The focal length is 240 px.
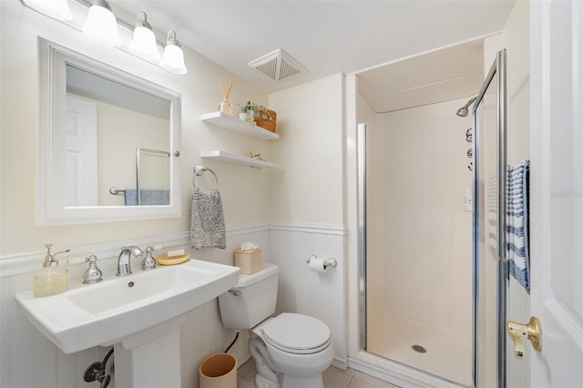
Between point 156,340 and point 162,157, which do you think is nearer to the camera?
point 156,340

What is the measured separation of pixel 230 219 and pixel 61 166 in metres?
1.00

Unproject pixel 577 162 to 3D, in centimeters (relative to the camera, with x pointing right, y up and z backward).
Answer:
(44, 5, -37)

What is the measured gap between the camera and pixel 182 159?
4.82ft

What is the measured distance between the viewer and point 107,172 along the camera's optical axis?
3.66 ft

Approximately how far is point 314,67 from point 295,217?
3.85 feet

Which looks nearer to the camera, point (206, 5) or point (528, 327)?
point (528, 327)

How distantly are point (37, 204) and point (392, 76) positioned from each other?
2206 millimetres

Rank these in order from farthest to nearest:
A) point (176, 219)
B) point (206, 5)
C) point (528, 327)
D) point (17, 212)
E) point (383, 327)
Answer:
point (383, 327), point (176, 219), point (206, 5), point (17, 212), point (528, 327)

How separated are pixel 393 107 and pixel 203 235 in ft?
7.24

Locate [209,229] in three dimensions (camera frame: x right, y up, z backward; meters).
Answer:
(-0.51, -0.22, -1.50)

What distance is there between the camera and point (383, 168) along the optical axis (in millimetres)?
2660

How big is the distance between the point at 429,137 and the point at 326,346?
2.13 meters

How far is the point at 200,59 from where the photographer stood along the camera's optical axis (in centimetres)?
160

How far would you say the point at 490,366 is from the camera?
4.04ft

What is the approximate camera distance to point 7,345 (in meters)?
0.85

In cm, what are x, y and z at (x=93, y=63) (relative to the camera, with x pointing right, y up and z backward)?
(-88, 58, -106)

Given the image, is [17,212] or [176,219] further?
[176,219]

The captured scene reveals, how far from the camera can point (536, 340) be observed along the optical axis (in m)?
0.49

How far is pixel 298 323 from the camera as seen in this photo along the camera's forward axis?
1603 mm

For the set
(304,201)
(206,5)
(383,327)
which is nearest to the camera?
(206,5)

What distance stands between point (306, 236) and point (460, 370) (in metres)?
1.50

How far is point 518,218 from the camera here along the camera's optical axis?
0.84 meters
